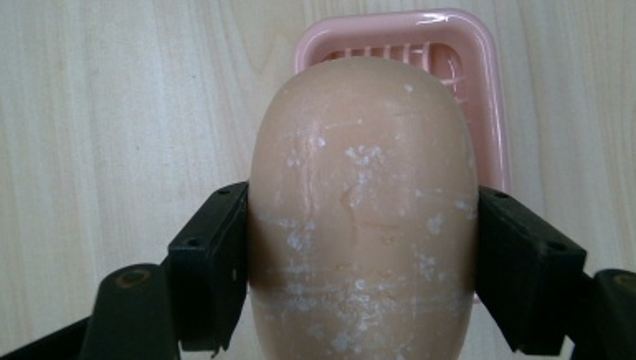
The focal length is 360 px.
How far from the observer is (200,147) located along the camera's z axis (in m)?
0.179

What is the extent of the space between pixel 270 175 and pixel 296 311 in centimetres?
2.8

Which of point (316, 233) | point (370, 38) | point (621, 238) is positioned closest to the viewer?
point (316, 233)

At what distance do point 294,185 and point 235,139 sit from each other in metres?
0.116

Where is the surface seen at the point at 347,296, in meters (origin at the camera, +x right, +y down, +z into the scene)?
(0.006, 0.022, 0.067)

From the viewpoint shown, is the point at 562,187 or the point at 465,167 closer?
the point at 465,167

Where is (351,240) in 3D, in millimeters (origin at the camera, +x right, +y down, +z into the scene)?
(6, 11, 67)

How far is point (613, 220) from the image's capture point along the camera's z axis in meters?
0.176

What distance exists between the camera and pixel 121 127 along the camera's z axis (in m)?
0.180

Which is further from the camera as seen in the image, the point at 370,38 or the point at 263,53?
the point at 263,53

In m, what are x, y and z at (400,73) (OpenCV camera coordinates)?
(0.017, -0.022, 0.073)

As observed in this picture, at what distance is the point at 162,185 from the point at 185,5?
9.2 cm

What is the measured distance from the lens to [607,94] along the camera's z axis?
0.582ft

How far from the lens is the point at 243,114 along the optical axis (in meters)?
0.179

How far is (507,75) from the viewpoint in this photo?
178 millimetres

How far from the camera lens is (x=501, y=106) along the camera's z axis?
0.146 m

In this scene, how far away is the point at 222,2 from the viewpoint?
0.181 meters

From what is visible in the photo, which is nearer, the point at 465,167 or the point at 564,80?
the point at 465,167

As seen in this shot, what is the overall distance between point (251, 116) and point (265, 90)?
0.015 m

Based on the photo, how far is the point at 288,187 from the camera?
0.072 m

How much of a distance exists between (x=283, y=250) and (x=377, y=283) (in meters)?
0.020

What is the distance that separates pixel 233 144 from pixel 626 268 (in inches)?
8.05

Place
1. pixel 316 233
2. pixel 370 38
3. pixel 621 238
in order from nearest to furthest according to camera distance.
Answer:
pixel 316 233
pixel 370 38
pixel 621 238
